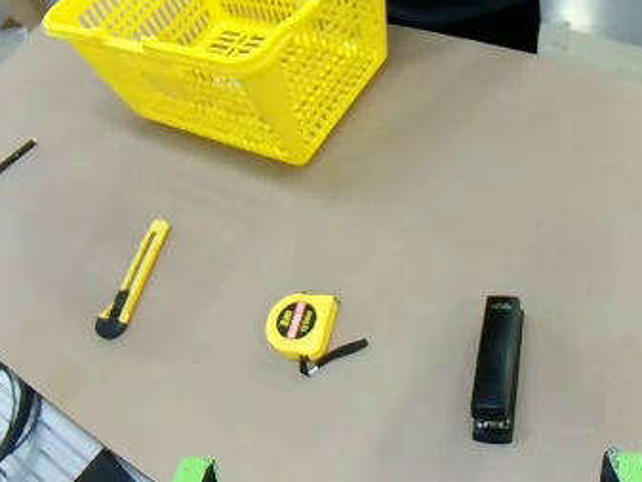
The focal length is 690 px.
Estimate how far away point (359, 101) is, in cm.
77.5
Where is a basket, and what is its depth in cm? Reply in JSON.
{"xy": [233, 18], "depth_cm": 89.4}
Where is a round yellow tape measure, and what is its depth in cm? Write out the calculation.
Pixel: (300, 322)
Opposite edges: (287, 297), (331, 361)
Span in pixels = √((331 - 287)² + (361 - 297)²) = 78 px
Actual span ≈ 7.3 cm
Distance = focal length × actual span / span in pixels = 690 × 7.3 / 78 = 64.6 cm
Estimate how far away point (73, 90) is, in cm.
92.1
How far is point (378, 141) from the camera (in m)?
0.73
